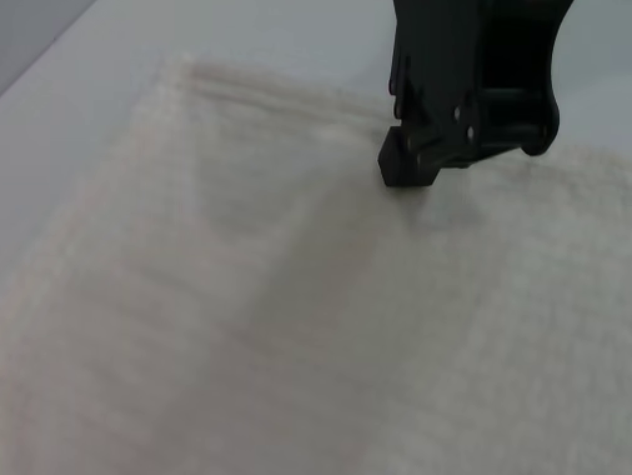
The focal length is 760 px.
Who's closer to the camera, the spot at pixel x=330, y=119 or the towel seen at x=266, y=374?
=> towel seen at x=266, y=374
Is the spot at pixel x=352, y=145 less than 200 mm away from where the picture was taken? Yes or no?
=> no
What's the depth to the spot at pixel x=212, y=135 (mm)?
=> 342
